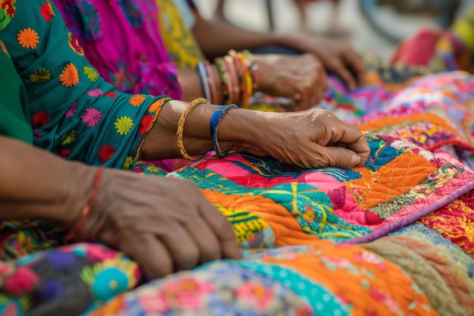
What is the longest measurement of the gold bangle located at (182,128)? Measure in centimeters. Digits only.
6.0
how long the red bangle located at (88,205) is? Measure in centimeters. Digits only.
6.3
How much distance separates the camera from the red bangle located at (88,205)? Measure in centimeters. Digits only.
61.5
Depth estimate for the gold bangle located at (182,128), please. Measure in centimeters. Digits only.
77.9
